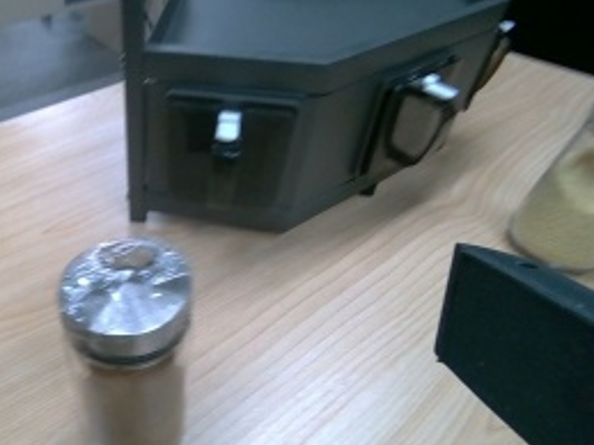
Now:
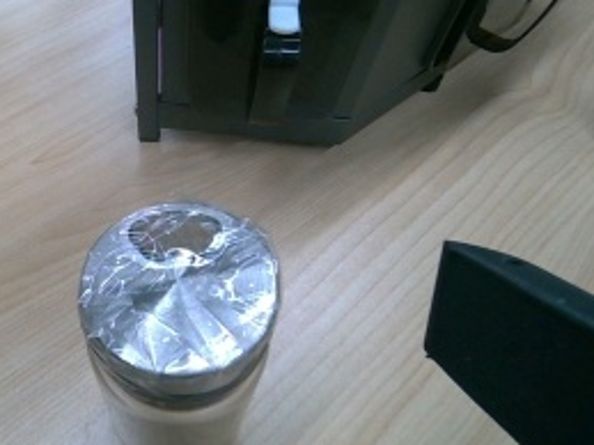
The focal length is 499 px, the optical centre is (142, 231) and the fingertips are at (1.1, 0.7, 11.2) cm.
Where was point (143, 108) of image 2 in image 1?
[133, 195]
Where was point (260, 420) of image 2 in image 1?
[199, 433]
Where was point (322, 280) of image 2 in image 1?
[262, 332]
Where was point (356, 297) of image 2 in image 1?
[289, 345]
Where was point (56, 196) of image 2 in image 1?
[59, 257]
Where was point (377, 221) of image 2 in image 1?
[313, 290]
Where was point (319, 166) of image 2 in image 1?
[271, 247]
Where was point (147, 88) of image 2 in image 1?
[136, 180]
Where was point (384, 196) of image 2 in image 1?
[321, 271]
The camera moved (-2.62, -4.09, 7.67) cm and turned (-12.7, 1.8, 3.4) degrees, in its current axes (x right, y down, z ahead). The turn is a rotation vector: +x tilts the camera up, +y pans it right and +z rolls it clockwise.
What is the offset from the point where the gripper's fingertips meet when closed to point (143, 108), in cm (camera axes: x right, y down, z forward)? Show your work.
In image 1: (133, 195)
Lens distortion: small
With the camera's turn undone = (133, 195) rotated by (12.7, -1.8, -3.4) degrees = (111, 81)
Parallax in x = 111 - 143 = -32 px
Pixels from centre = 111 - 142 = -31 px
Depth = (focal length * move right - pixels from centre * move ahead) / parallax = (499 * (-2.62) - (-31) * 7.67) / (-32) = (-1307.38 - (-237.77)) / (-32) = -1069.61 / (-32) = 33.4 cm
Right of the camera = (x - centre x) * depth / focal length = (143 - 142) * 33.4 / 499 = 0.1 cm
Down from the camera = (y - centre y) * depth / focal length = (108 - 231) * 33.4 / 499 = -8.2 cm
From the fingertips = (right, down, depth) - fingertips = (0.1, -8.2, 33.4) - (1.1, 0.7, 11.2) = (-1.0, -8.9, 22.2) cm
Between the fingers? no
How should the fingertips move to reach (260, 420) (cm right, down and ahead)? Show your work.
In image 1: (199, 433)
Lens distortion: small
With the camera's turn undone = (199, 433) rotated by (12.7, -1.8, -3.4) degrees = (188, 310)
Parallax in y = 310 - 420 = -110 px
Pixels from centre = 310 - 231 = 79 px
Depth = (focal length * move down - pixels from centre * move ahead) / parallax = (499 * (-4.09) - 79 * 7.67) / (-110) = (-2040.91 - 605.93) / (-110) = -2646.84 / (-110) = 24.1 cm
Right of the camera = (x - centre x) * depth / focal length = (260 - 142) * 24.1 / 499 = 5.7 cm
Down from the camera = (y - centre y) * depth / focal length = (420 - 231) * 24.1 / 499 = 9.1 cm
From the fingertips = (right, down, depth) - fingertips = (5.7, 9.1, 24.1) - (1.1, 0.7, 11.2) = (4.6, 8.4, 12.9) cm
Between the fingers? no
